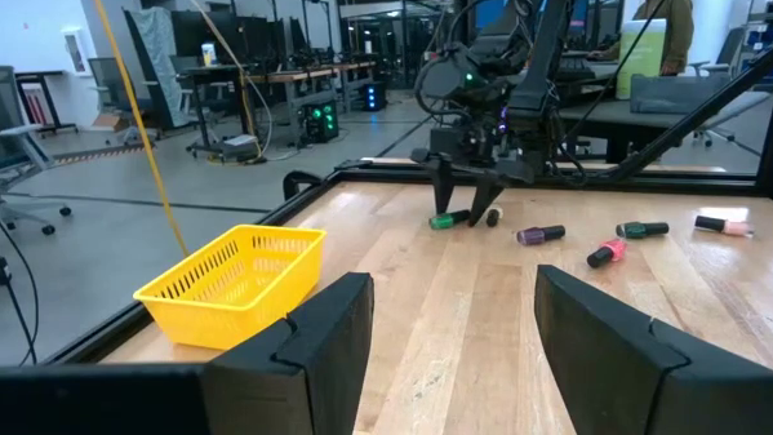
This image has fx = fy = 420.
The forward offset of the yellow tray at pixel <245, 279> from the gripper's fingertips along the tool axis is 31 centimetres.
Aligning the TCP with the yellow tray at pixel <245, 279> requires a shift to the left.
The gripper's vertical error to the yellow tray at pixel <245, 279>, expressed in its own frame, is 18 centimetres down.
